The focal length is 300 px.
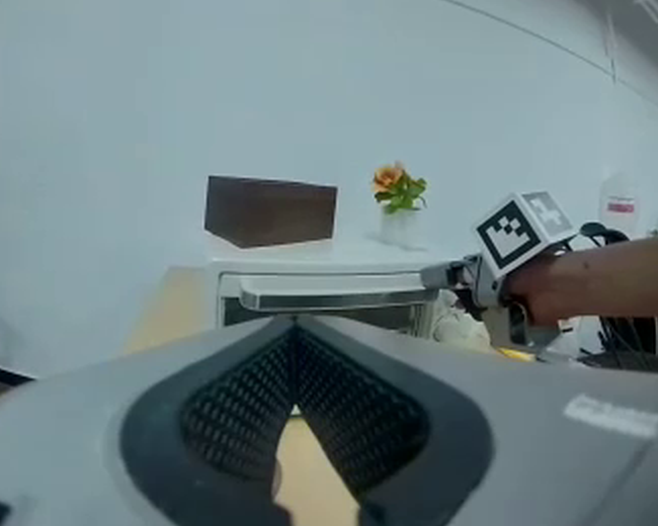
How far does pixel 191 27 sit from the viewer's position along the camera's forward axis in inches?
35.03

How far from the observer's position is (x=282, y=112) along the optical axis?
3.597ft

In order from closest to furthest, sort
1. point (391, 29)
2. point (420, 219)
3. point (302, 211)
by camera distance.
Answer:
point (302, 211) → point (420, 219) → point (391, 29)

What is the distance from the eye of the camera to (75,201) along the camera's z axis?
95.4 cm

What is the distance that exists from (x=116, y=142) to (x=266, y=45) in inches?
28.86

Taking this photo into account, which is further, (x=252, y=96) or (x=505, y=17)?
(x=505, y=17)

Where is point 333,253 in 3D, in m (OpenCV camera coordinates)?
(0.006, -0.014, 0.479)

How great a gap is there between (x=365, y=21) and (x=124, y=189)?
4.199 feet

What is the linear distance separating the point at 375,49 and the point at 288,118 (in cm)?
52.8

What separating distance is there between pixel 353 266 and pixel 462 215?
123.1 centimetres

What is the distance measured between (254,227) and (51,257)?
115.8 cm

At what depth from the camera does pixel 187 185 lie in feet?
3.502

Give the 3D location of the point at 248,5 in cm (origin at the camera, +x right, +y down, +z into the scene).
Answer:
(-31.4, -104.8, 92.7)

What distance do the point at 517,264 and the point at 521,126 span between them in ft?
5.415

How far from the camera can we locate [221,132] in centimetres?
104.9

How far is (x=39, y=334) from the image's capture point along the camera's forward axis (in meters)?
1.059

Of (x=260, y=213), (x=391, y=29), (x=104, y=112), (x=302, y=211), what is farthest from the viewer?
(x=391, y=29)

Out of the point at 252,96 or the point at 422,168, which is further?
the point at 422,168

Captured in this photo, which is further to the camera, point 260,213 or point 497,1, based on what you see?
point 497,1

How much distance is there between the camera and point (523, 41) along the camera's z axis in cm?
136.9

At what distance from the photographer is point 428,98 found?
1267 millimetres

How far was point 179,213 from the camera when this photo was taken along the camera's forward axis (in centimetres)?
108.9

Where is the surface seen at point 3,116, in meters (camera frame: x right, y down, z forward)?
(-1.356, -0.511, 0.745)
